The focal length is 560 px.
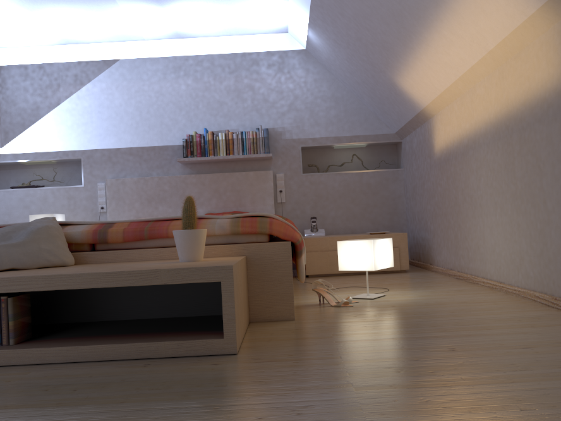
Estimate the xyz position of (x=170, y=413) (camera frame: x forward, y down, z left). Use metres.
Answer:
(1.32, 0.48, 0.26)

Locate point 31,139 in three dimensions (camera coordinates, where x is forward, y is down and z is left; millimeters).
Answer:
(5647, -714, 2505)

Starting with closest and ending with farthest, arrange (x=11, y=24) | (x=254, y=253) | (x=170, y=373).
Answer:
1. (x=170, y=373)
2. (x=254, y=253)
3. (x=11, y=24)

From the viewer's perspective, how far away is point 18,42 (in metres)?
5.52

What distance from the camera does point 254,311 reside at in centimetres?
256

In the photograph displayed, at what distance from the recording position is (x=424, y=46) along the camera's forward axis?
355 cm

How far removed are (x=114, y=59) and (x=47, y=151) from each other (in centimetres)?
114

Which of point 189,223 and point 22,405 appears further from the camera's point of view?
point 189,223

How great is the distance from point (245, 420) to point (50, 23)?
485cm

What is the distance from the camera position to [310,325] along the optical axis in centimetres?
239

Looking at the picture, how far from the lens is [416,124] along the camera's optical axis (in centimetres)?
488

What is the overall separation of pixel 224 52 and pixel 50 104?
1.83 metres

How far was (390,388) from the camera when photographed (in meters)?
1.43

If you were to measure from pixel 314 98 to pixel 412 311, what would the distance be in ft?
11.2

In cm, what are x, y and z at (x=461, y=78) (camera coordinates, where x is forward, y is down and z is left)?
(350, -83, -113)

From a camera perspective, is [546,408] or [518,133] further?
[518,133]

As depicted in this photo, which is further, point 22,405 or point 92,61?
point 92,61

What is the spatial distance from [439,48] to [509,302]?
1.60 metres

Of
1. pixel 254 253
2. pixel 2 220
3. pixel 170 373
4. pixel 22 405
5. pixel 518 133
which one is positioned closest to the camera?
pixel 22 405

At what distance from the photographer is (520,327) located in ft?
6.96

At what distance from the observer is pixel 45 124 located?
5653 millimetres

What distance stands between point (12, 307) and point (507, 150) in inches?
97.6

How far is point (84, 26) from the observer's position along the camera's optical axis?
520 cm
